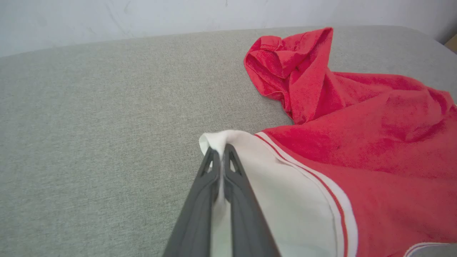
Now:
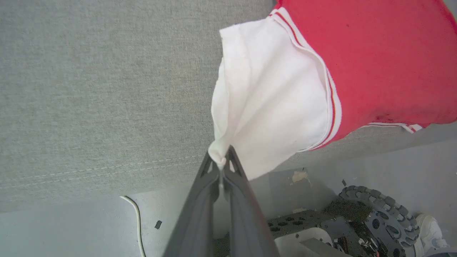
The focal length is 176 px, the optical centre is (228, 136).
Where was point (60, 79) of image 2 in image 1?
out of view
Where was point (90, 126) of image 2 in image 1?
out of view
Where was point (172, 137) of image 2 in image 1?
out of view
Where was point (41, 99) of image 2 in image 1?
out of view
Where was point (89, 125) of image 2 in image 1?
out of view
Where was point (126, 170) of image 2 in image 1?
out of view
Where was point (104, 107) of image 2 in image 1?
out of view
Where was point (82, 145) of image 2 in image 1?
out of view
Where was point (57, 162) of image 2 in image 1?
out of view
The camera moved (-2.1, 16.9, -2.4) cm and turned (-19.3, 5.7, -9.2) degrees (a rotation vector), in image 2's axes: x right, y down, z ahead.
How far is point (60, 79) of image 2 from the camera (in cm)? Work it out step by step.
Same point in image 1: out of view, so can't triangulate
Depth ≈ 15.4 cm
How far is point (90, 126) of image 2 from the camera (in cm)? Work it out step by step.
Same point in image 1: out of view, so can't triangulate
Depth ≈ 16.1 cm
